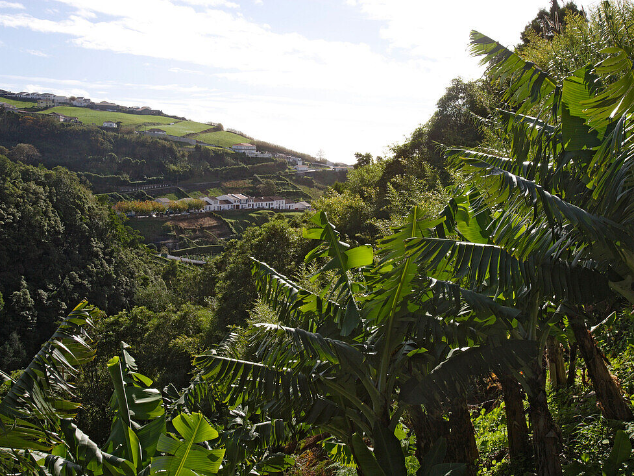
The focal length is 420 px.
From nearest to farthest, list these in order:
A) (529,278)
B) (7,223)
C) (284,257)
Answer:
(529,278) < (284,257) < (7,223)

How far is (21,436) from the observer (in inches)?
139

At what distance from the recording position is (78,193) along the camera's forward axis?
177 ft

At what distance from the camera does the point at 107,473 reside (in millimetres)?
3328

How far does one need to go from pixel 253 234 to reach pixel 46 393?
20.2m

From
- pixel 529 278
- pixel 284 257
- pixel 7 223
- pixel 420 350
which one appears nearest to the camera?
pixel 529 278

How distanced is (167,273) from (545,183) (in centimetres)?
5630

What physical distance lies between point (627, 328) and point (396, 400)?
16.7 ft

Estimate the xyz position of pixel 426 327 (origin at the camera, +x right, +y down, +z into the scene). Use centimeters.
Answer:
(103, 84, 395)

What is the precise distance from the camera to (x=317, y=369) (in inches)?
175

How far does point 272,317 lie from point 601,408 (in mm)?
7124

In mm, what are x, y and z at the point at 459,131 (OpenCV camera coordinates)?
(7669, -5733, 22639)

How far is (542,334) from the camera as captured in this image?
4.39 metres

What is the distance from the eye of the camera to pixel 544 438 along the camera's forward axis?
4.12 meters

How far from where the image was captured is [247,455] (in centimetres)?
499

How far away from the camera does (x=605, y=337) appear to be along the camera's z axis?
746 centimetres

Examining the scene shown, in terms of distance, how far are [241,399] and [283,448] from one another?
602 cm

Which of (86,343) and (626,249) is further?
(86,343)

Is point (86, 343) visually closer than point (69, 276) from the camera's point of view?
Yes

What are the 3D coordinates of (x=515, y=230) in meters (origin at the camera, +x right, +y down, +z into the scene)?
(1.72, -0.07, 3.63)

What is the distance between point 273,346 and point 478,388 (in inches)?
231

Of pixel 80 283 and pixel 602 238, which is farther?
pixel 80 283

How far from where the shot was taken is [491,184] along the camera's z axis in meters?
3.52
